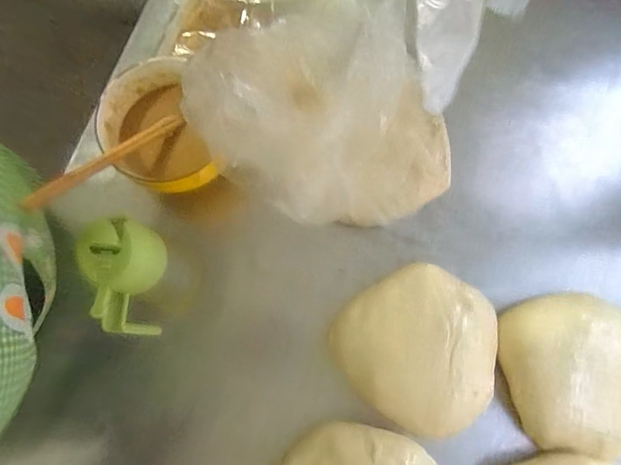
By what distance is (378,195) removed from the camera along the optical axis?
47.3cm

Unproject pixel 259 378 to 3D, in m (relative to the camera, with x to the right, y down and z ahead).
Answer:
(-0.058, 0.167, 0.479)

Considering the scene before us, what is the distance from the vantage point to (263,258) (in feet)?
1.66

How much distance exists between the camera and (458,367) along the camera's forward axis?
42.7 cm

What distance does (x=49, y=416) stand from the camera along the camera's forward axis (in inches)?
18.38

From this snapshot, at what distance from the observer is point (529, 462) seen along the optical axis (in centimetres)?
42.9

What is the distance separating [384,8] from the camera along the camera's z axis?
1.005 ft

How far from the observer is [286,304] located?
500mm

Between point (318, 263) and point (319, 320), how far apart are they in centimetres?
6.7

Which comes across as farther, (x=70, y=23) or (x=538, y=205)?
(x=70, y=23)

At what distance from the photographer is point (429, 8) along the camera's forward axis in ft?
1.23

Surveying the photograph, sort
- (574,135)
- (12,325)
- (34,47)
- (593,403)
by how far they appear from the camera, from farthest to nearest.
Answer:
(34,47)
(574,135)
(593,403)
(12,325)

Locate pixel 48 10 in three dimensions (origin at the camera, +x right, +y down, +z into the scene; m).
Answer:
(-0.977, -0.829, 1.558)

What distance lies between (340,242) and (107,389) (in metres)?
0.32

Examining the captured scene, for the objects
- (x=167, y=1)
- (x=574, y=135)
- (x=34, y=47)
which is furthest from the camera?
(x=34, y=47)

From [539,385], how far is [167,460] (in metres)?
0.40

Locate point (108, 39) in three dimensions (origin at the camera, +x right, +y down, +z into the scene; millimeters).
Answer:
(-736, -703, 1520)

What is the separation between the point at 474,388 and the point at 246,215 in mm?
313

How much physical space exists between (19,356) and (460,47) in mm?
453

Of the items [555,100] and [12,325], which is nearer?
[12,325]

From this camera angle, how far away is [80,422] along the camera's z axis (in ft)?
1.53

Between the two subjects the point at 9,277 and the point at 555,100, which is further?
the point at 555,100

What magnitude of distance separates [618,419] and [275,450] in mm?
346
